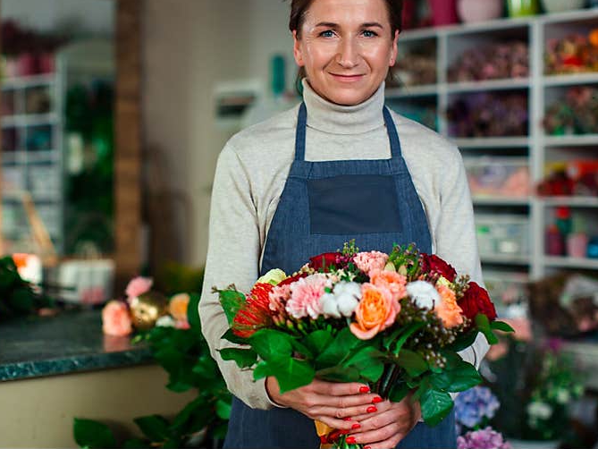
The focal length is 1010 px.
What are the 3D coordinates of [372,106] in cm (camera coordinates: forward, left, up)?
(184, -13, 21)

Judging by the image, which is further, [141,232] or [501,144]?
[141,232]

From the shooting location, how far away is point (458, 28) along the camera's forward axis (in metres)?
5.42

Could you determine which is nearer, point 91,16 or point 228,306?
point 228,306

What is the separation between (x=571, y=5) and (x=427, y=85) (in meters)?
0.93

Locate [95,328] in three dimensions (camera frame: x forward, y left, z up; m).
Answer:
(2.65, 0.54, -0.27)

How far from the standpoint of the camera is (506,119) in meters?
5.26

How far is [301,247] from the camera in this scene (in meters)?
1.80

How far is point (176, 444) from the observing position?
2377 mm

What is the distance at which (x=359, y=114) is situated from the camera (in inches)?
72.6

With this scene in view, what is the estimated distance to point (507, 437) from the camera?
139 inches

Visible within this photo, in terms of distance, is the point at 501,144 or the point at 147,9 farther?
the point at 147,9

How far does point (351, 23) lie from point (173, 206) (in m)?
6.05

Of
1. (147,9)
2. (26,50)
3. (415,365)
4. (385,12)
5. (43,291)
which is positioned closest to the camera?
(415,365)

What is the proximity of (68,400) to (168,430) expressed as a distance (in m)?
0.25

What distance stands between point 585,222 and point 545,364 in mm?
1747

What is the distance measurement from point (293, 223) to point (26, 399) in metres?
0.81

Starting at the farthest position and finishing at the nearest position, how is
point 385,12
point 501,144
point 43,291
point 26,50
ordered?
1. point 26,50
2. point 501,144
3. point 43,291
4. point 385,12

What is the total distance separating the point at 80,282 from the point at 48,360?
441cm

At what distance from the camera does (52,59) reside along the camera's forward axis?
6.45 meters

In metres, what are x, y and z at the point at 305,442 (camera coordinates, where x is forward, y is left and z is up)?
(1.85, -0.01, -0.40)

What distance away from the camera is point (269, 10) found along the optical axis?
287 inches

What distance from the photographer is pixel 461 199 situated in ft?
6.09
